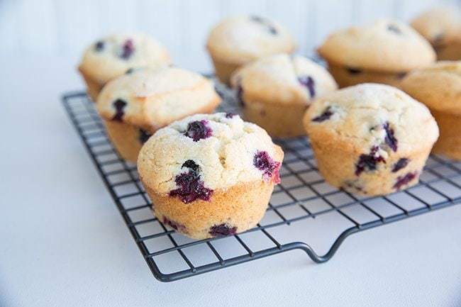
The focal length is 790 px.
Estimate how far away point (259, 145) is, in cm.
40.4
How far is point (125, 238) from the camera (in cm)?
42.0
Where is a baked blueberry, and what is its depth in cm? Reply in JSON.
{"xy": [198, 130], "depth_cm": 40.4}
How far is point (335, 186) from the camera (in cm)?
46.2
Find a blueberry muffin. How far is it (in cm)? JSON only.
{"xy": [210, 174], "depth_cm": 38.7}
